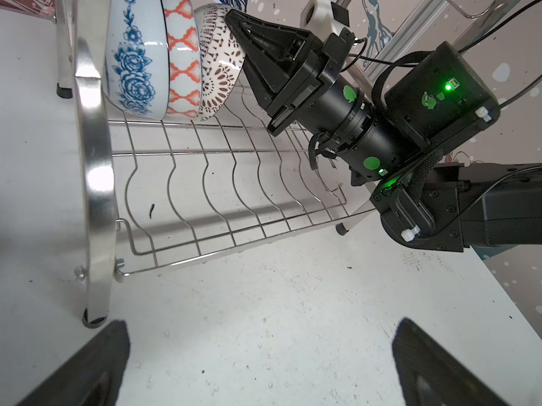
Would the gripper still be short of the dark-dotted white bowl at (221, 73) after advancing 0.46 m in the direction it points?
no

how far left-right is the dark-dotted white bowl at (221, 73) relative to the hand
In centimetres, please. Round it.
left by 3 cm

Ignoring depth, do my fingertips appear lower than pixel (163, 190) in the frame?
yes

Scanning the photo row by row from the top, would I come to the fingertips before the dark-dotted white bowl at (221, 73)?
no

